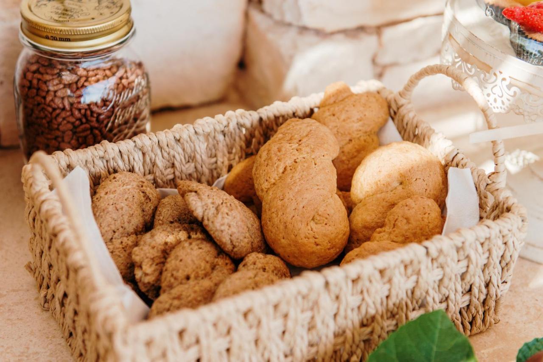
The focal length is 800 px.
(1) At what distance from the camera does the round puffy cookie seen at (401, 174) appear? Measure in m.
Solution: 0.521 m
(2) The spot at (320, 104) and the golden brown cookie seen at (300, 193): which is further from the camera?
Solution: the spot at (320, 104)
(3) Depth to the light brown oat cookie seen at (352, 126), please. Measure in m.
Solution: 0.565 m
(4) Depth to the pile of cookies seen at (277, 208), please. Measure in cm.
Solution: 50.0 cm
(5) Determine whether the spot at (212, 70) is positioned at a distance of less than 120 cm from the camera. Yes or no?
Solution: yes
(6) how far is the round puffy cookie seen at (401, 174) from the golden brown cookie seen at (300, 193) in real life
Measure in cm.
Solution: 7.0 cm
